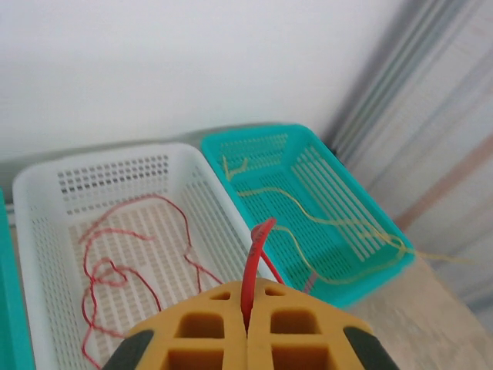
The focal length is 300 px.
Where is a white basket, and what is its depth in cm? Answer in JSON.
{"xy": [60, 196], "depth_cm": 44.1}
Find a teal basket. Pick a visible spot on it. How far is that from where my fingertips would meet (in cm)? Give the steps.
Where the fingertips would meet: pixel (246, 292), depth ~ 9.4 cm
Teal basket: pixel (263, 162), depth ~ 66.1 cm
Forward = object depth - fingertip depth = 66.1 - 9.4 = 56.7 cm
Right of the fingertips ~ 4.2 cm
Down from the fingertips ~ -8.0 cm
Distance = sqrt(forward**2 + right**2 + down**2) = sqrt(56.7**2 + 4.2**2 + (-8.0)**2) = 57.4 cm
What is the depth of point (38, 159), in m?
0.50
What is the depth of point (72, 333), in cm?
34.8
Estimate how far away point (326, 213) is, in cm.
62.8
